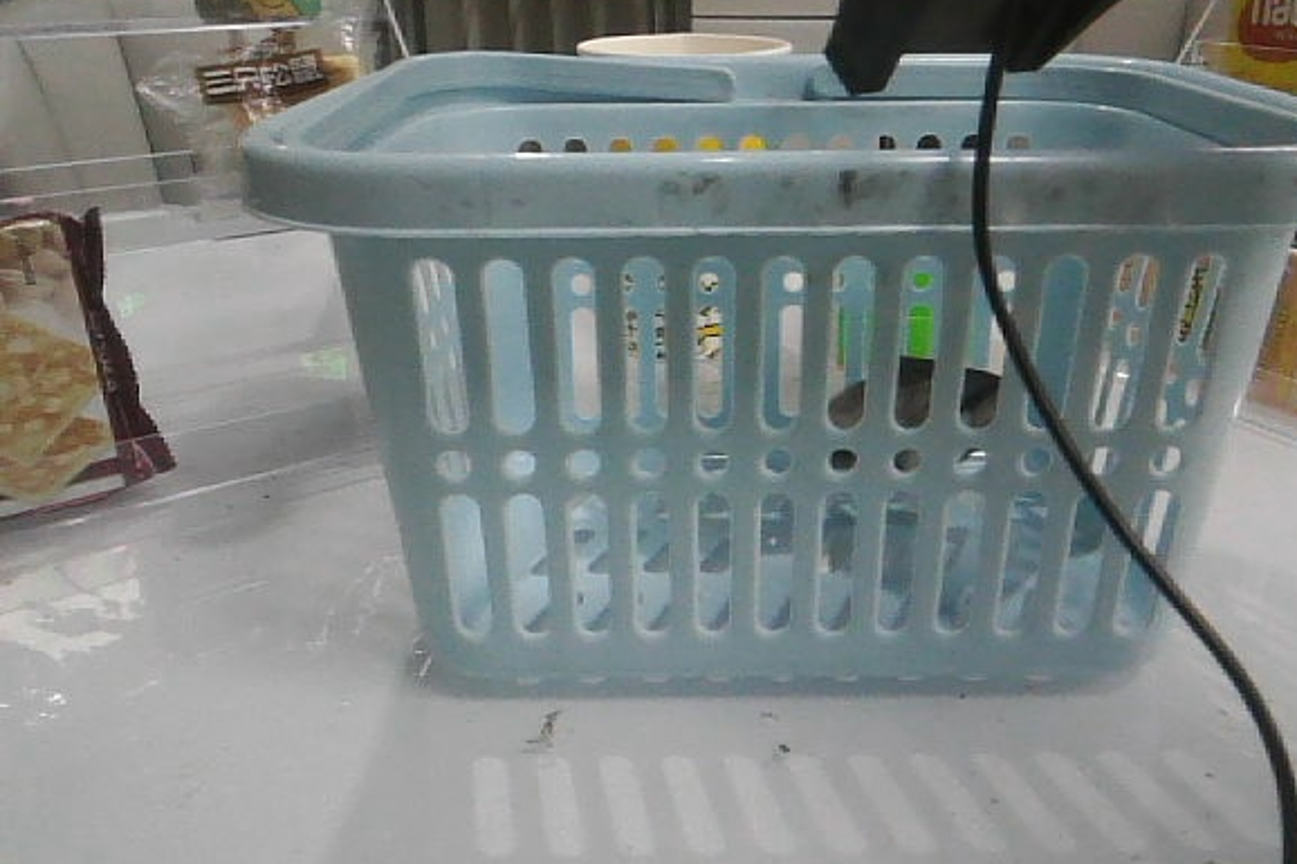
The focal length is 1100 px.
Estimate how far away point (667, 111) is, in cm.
47.2
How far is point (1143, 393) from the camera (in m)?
0.316
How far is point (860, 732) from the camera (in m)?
0.355
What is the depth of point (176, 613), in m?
0.415
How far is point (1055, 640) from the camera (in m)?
0.357
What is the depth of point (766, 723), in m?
0.358
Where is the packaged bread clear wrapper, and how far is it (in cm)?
(198, 88), 54.6 cm
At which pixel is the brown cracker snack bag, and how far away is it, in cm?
(75, 427), 47.2 cm
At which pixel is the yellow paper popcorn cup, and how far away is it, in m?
(631, 48), 0.667 m
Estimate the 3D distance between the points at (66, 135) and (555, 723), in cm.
149.9
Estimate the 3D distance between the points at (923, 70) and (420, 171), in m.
0.275
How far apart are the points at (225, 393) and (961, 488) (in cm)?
44.9
